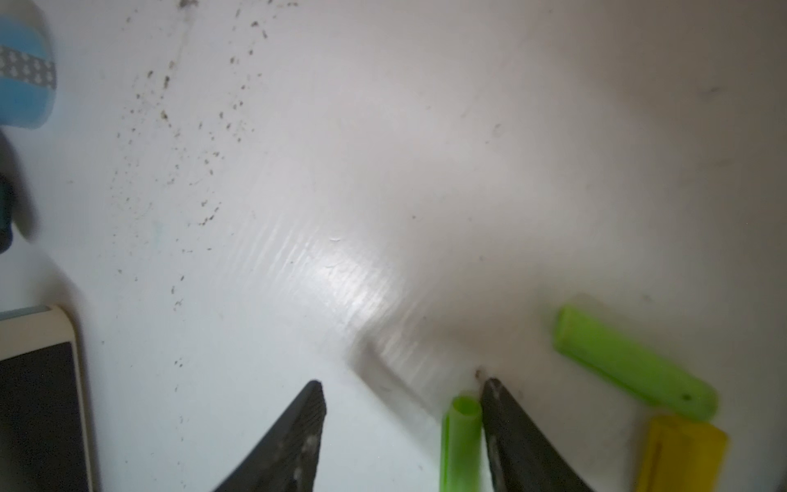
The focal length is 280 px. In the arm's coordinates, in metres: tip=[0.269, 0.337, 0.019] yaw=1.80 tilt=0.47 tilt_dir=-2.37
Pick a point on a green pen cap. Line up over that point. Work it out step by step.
Green pen cap: at (460, 449)
Where the gripper would land: (407, 377)
Offset right in the image ≈ 0.020 m
Offset up in the image ≈ -0.019 m
Image right, in the arm's axes = (cos(yaw), sin(yaw)) = (cos(1.80), sin(1.80)) = (-0.227, 0.974)
Image up, in the arm's axes = (-sin(yaw), cos(yaw)) = (-0.974, -0.227)
Move = offset right · image right + offset up · image up = 0.020 · (-0.227, 0.974) + (-0.019) · (-0.974, -0.227) = (0.014, 0.024) m
New position = tip + move = (0.269, 0.337) + (0.014, 0.024) = (0.283, 0.361) m
Distance to move = √(0.014² + 0.024²) = 0.028 m
Lined up before the move (within 0.02 m)? 0.028 ≥ 0.02, so no
